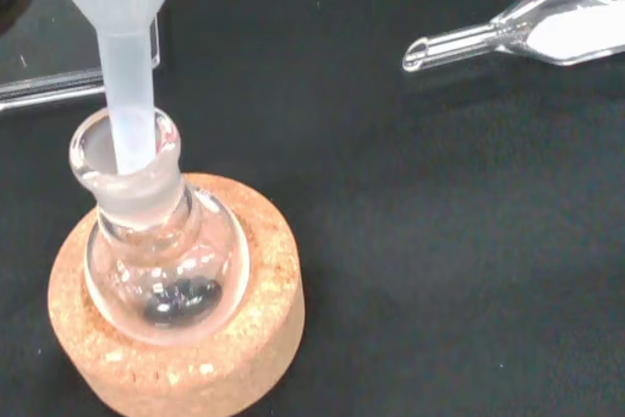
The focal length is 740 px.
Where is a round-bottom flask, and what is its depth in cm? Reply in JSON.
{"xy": [166, 263], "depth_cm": 20.7}
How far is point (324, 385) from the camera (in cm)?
23.3
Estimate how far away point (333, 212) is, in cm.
27.3
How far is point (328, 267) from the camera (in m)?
0.259
